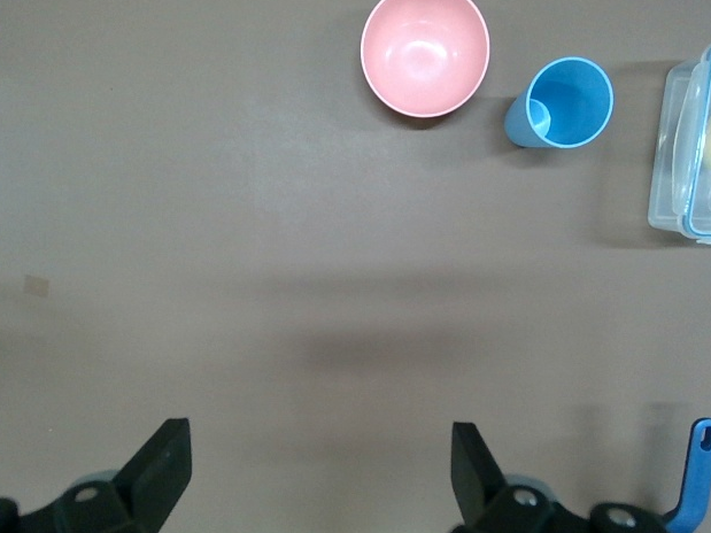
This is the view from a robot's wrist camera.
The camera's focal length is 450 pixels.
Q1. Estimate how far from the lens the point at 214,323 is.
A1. 558 mm

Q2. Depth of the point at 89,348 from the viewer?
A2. 563 mm

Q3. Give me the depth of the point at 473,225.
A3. 541 mm

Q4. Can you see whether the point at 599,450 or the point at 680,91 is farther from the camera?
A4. The point at 599,450

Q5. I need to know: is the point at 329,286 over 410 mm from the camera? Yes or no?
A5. Yes

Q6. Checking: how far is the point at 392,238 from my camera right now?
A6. 543 mm

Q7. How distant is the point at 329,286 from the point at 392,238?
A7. 98 mm

